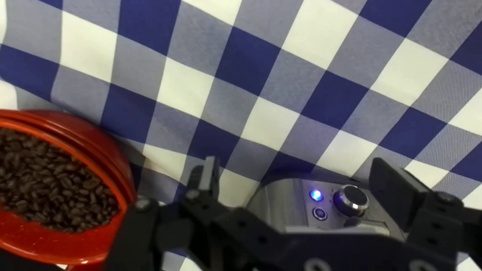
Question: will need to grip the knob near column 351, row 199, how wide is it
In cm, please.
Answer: 2.5 centimeters

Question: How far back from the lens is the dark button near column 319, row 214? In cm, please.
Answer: 21.3 centimeters

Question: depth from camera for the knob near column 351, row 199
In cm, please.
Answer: 21.5 centimeters

